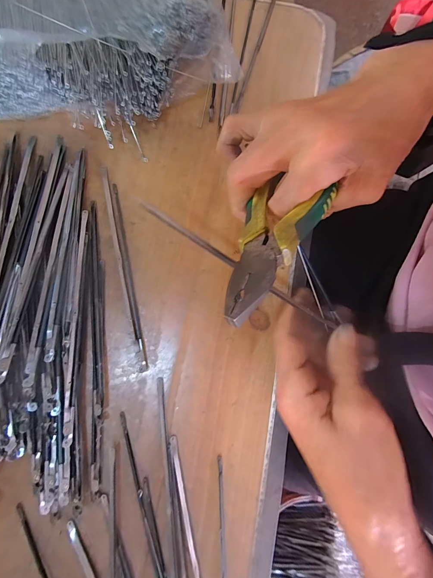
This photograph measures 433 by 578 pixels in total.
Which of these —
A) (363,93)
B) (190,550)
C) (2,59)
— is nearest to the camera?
(363,93)

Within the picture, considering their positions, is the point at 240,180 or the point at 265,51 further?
the point at 265,51

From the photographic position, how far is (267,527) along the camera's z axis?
252mm

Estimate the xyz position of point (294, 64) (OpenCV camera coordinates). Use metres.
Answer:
(0.081, -0.241, 0.266)

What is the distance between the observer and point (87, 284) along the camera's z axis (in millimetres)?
241

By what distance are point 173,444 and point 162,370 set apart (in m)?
0.058

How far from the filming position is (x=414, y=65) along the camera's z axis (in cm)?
15.3

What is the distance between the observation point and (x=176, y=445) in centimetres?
24.9

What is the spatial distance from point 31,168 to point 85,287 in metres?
0.127

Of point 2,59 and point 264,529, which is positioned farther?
point 264,529

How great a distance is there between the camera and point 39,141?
9.67 inches

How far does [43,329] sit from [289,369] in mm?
189

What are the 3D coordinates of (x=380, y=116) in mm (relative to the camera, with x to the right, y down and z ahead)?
(91, -98, 145)

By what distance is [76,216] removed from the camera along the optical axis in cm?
24.0

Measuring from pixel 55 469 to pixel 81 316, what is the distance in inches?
4.54

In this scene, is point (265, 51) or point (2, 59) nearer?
point (2, 59)

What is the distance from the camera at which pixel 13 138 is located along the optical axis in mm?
243

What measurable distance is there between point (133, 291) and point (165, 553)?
205mm

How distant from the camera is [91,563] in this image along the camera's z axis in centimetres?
24.2

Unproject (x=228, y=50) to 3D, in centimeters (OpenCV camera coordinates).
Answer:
(1.0, -21.6, 22.1)

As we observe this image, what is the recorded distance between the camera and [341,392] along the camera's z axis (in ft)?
0.606

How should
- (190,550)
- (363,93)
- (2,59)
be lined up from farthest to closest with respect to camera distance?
(190,550), (2,59), (363,93)

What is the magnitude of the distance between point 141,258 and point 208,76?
18.1cm
